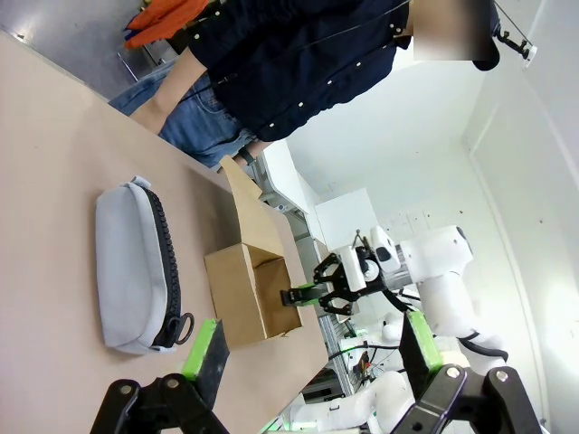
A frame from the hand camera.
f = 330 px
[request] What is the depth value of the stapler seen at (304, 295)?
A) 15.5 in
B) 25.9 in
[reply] B) 25.9 in
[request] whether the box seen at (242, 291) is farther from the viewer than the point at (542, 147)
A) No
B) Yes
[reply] A) No
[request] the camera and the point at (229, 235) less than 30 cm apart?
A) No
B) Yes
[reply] A) No
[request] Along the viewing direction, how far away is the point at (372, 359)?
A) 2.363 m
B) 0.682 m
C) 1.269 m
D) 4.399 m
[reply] A) 2.363 m
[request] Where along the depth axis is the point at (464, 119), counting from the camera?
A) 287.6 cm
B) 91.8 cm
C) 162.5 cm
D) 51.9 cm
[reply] A) 287.6 cm
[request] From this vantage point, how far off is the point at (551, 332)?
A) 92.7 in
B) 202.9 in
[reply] A) 92.7 in
